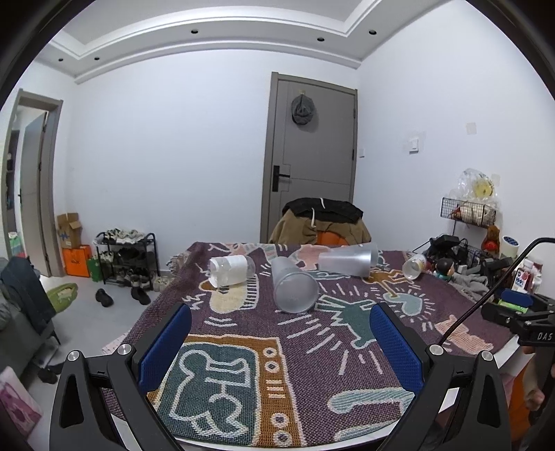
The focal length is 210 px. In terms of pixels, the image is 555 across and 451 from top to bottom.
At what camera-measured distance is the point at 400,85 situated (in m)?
1.084

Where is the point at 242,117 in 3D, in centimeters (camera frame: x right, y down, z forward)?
(-32.5, -110.5, 166.2)

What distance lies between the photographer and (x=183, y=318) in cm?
9.7

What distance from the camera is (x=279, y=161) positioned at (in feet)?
6.012

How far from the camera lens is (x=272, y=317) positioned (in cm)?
38.6

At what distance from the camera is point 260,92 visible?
5.293 feet

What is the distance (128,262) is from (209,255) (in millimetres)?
1528

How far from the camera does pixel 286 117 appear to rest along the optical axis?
5.633 ft

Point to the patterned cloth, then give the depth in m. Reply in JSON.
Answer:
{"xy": [312, 347], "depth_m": 0.310}

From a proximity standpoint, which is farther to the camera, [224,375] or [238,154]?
[238,154]

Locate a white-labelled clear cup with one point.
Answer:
(231, 270)

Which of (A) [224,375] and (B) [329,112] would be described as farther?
(B) [329,112]

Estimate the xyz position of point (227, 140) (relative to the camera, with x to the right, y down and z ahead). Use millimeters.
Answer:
(-462, -884, 1703)

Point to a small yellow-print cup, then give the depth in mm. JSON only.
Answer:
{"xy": [415, 265], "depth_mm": 560}

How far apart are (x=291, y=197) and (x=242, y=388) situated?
183.2cm

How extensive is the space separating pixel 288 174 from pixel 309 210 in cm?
70.9

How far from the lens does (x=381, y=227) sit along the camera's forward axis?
1566 millimetres

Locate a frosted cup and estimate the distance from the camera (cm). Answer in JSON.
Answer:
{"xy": [294, 285], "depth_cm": 39.3}

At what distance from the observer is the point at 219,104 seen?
1587 mm

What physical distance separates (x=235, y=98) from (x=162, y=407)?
2.076 metres

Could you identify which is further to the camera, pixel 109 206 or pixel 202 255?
pixel 109 206
